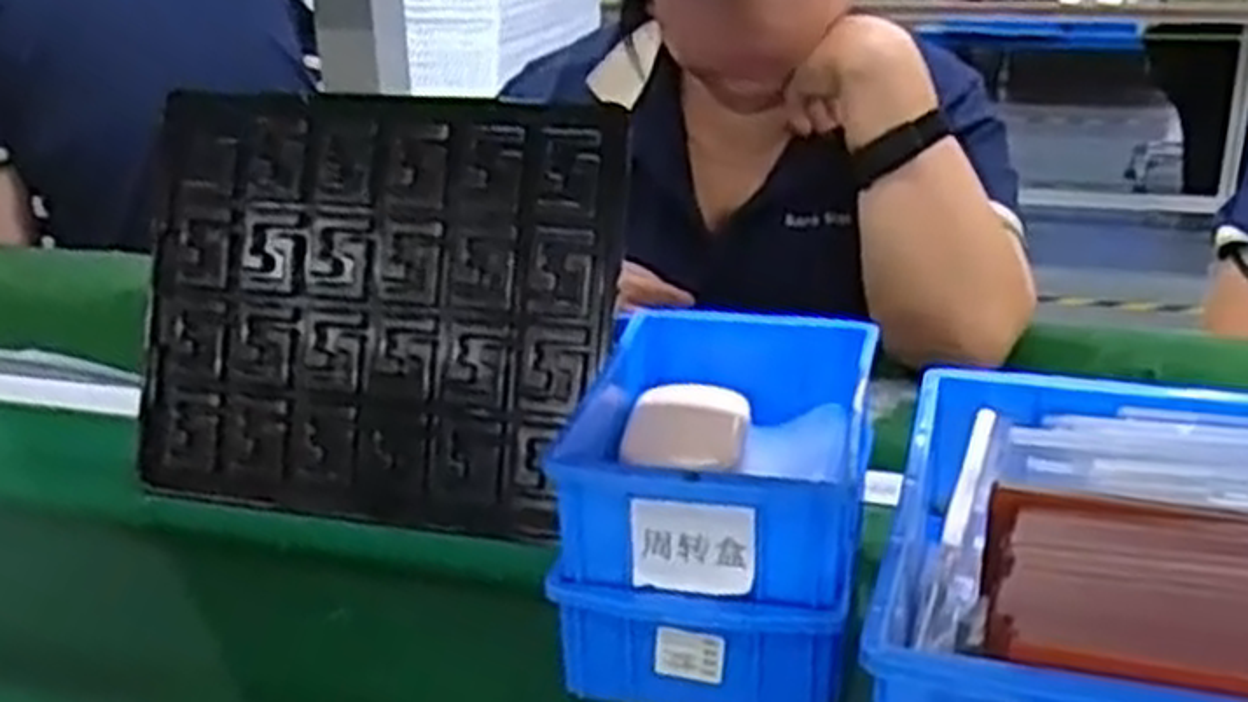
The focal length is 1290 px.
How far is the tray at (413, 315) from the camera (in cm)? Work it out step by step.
Edges: (151, 315), (612, 315)
True size: about 27.2 cm
Size in pixels = 612 - 151 = 461 px
Distance = focal length * true size / size in pixels = 1290 * 27.2 / 461 = 76.1 cm
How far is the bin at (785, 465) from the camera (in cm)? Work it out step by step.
Edges: (543, 461), (867, 459)
True size: about 15.9 cm
Size in pixels = sqrt((867 - 543)^2 + (461 - 459)^2) = 324 px
Distance = focal length * true size / size in pixels = 1290 * 15.9 / 324 = 63.3 cm
